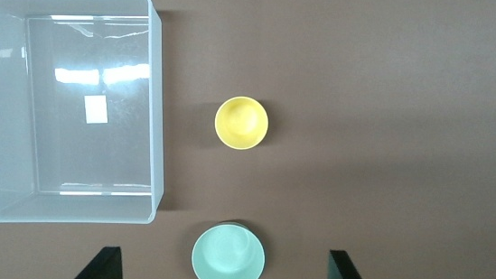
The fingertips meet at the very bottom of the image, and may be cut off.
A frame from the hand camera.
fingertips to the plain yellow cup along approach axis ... 0.43 meters
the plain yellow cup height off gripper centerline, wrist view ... Up by 0.05 meters
